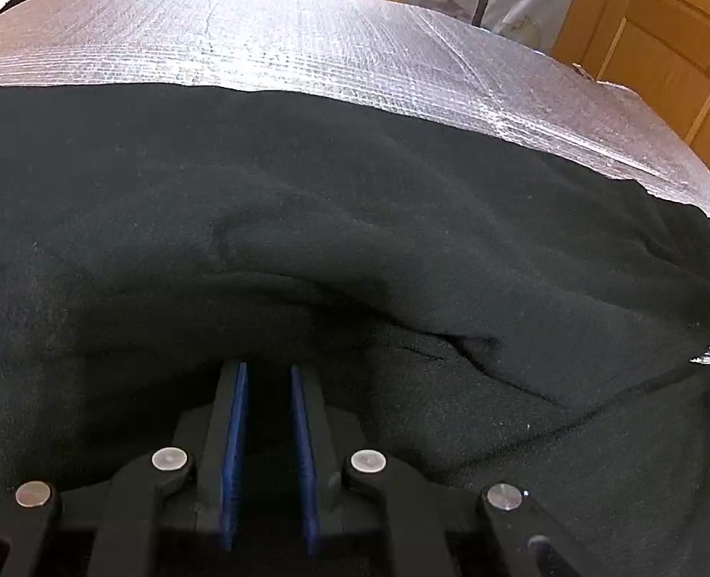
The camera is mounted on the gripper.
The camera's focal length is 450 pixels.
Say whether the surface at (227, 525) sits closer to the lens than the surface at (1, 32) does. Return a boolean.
true
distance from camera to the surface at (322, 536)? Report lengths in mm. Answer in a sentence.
The picture puts the surface at (322, 536) at a depth of 67 mm.
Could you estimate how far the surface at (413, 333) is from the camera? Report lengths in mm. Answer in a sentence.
The surface at (413, 333) is at a depth of 151 mm.
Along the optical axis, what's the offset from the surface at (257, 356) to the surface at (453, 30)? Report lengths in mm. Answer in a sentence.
The range offset of the surface at (453, 30) beyond the surface at (257, 356) is 340 mm.
